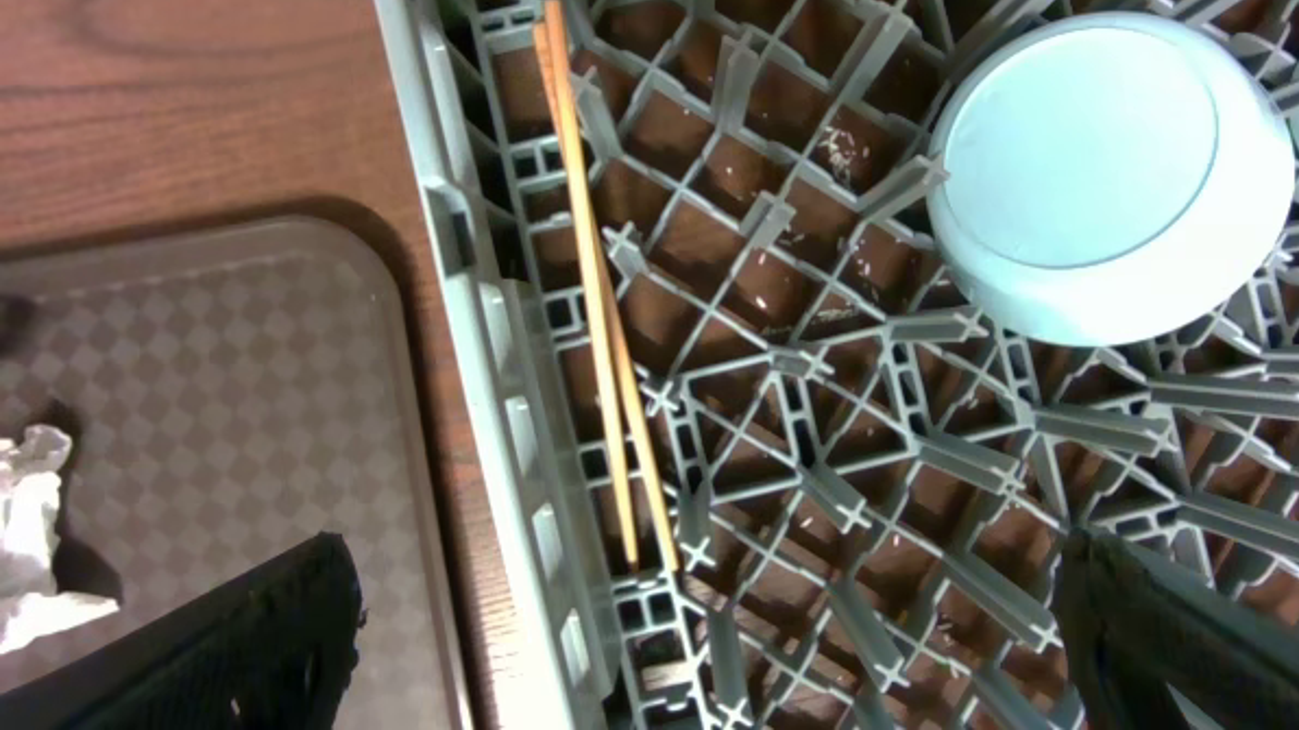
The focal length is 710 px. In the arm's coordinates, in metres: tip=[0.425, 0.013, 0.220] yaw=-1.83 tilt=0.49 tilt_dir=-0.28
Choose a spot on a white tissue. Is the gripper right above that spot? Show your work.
White tissue: pixel (40, 611)
Where the gripper would land: (686, 444)
Offset right in the image ≈ -0.275 m
Offset up in the image ≈ -0.073 m
Image right, in the arm's axes = (cos(yaw), sin(yaw)) = (cos(-1.83), sin(-1.83)) = (-0.256, -0.967)
Image up, in the arm's axes = (-sin(yaw), cos(yaw)) = (0.967, -0.256)
Move = offset right × image right + offset up × image up = -0.275 × (-0.256, -0.967) + (-0.073) × (0.967, -0.256) = (0.000, 0.285) m
Goal = tip + move = (0.425, 0.013) + (0.000, 0.285) = (0.425, 0.298) m
Distance to move = √(0.000² + 0.285²) = 0.285 m
Lined up (within 0.02 m)? 0.285 ≥ 0.02, so no
